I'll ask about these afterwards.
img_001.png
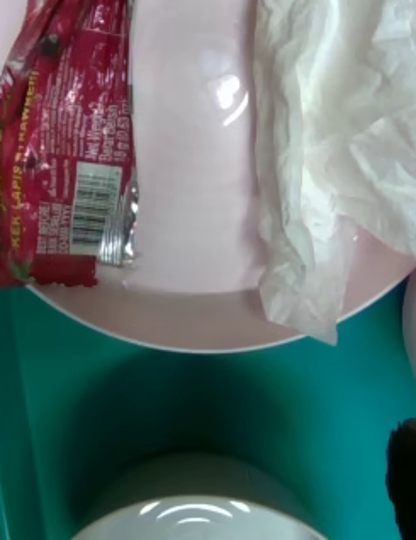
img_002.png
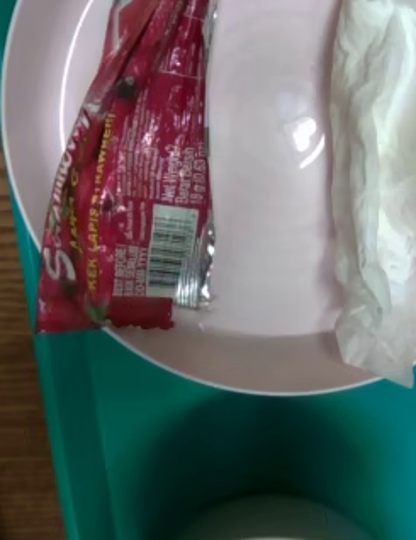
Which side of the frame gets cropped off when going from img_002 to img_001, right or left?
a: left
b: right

a

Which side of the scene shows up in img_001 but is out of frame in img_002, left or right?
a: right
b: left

a

